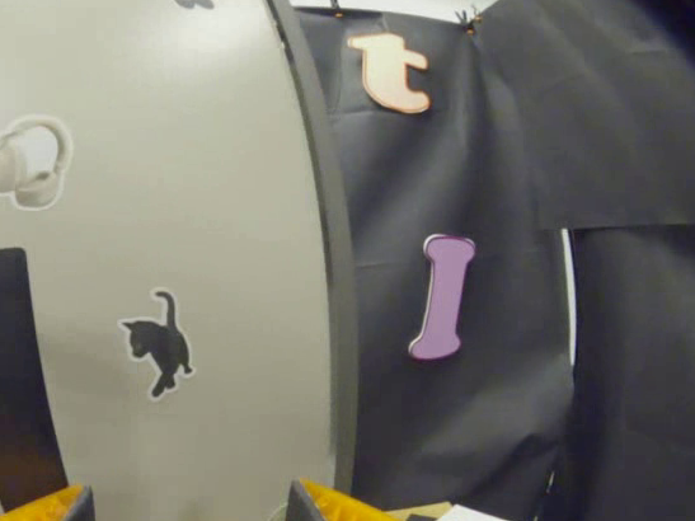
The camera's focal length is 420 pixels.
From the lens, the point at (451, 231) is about 91.6 cm away.
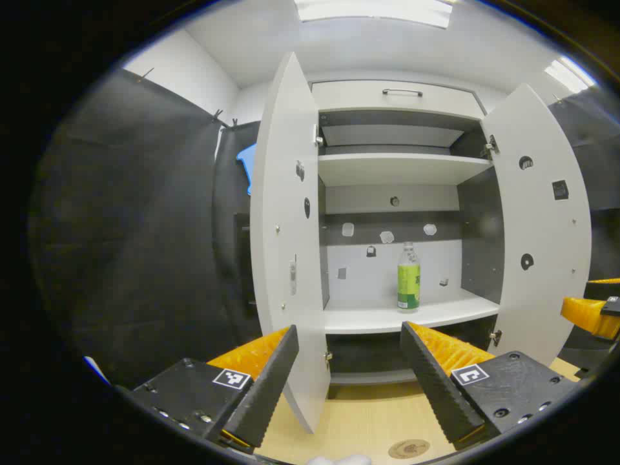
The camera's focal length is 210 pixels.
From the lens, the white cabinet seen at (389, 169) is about 49.9 cm away.
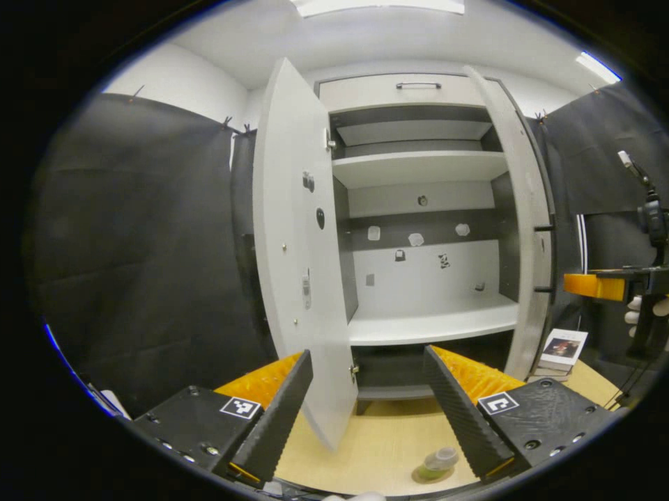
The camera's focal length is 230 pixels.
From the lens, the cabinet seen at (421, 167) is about 48.1 cm away.
